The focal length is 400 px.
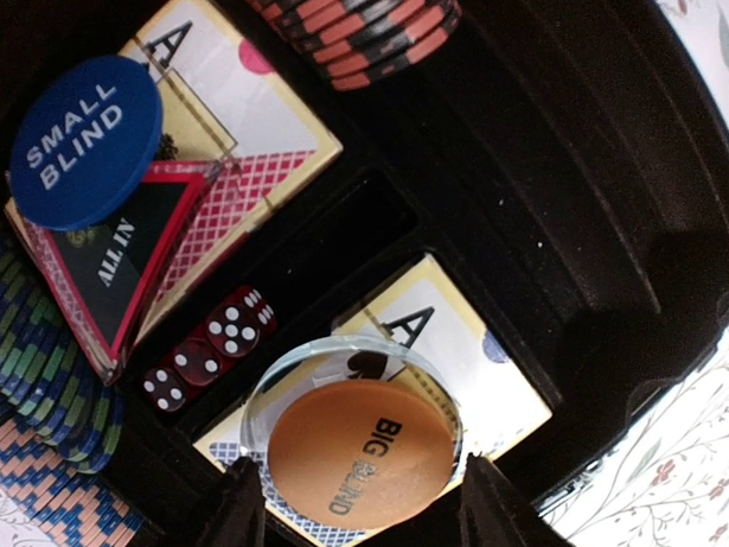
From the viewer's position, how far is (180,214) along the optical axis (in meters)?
0.091

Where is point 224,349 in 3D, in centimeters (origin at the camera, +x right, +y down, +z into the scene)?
(-3.9, 2.1, 10.6)

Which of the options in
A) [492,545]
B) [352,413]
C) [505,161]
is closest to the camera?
[492,545]

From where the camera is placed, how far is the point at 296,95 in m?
0.090

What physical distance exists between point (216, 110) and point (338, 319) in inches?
2.42

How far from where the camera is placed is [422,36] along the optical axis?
0.242 feet

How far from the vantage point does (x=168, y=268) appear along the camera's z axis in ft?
0.318

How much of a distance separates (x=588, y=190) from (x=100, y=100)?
13.2 cm

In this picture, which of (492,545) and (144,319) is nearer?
(492,545)

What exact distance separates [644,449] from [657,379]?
79 mm

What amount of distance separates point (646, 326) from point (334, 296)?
0.325ft

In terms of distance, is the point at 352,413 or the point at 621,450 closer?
the point at 352,413

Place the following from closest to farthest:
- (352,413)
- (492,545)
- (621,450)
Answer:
(492,545) < (352,413) < (621,450)

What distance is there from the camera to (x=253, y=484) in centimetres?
8.7

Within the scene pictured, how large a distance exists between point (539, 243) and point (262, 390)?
0.091m

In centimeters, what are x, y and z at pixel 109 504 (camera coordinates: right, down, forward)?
(-9.3, 8.5, 11.1)

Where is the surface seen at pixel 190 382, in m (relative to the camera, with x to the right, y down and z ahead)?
(-0.051, 0.032, 0.109)

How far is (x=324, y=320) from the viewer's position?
0.346ft

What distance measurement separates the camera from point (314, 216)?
10.4cm

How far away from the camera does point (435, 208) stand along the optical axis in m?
0.111

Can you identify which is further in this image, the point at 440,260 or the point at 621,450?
the point at 621,450

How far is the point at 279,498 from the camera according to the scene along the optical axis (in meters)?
0.112

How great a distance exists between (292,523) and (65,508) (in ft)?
0.270
